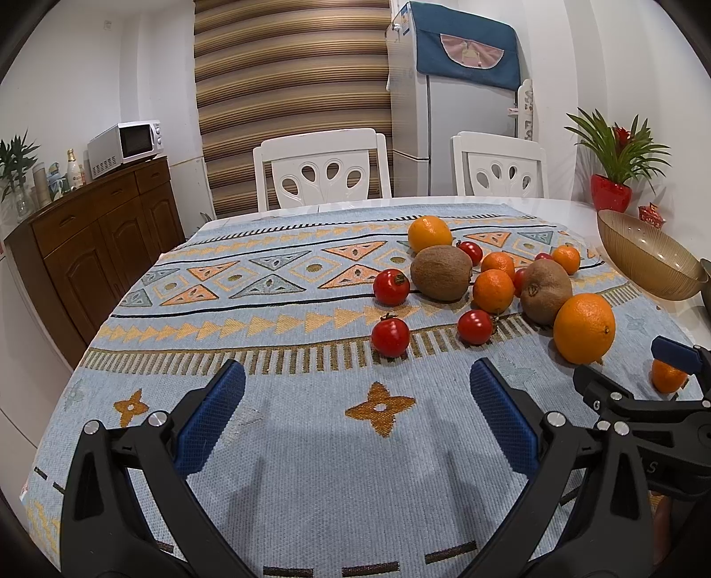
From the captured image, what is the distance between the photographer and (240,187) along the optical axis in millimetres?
1691

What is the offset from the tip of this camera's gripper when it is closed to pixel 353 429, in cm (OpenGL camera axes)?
(-0.1, -5.4, -2.2)

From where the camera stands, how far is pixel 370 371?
0.193 metres

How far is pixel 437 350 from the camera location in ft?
0.665

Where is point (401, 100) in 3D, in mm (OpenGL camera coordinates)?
(240, 958, -1178)

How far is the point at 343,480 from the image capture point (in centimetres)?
12.3

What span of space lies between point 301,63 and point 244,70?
37.9 centimetres

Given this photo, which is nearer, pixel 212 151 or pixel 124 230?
pixel 124 230

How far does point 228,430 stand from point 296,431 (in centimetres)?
4.7

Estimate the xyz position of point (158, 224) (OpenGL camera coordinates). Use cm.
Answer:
(-116.9, 36.0, -130.3)

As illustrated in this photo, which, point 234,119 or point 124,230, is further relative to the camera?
point 234,119

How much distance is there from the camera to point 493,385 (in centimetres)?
8.9

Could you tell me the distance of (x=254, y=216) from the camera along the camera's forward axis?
56.9 cm

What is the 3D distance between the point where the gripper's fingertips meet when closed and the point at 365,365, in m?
0.071

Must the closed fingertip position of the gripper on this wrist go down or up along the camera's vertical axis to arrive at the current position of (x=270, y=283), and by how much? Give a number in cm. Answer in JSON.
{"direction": "up", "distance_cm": 3.6}

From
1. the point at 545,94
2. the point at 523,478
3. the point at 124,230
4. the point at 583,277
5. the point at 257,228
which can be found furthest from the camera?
the point at 124,230

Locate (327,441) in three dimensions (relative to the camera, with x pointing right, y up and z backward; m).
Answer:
(-0.017, -0.094, -0.146)

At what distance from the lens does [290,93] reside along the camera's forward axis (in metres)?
1.403

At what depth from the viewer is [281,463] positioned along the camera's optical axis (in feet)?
0.433

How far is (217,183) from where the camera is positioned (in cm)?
165.4

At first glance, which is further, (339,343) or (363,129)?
(363,129)

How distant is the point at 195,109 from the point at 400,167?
1430mm

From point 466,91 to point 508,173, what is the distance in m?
0.570

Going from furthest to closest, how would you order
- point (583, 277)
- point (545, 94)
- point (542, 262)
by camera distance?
point (545, 94)
point (583, 277)
point (542, 262)

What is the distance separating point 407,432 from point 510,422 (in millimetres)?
89

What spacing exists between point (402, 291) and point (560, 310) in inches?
5.60

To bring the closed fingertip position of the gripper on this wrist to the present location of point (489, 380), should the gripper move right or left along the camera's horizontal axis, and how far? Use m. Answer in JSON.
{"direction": "right", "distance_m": 0.052}
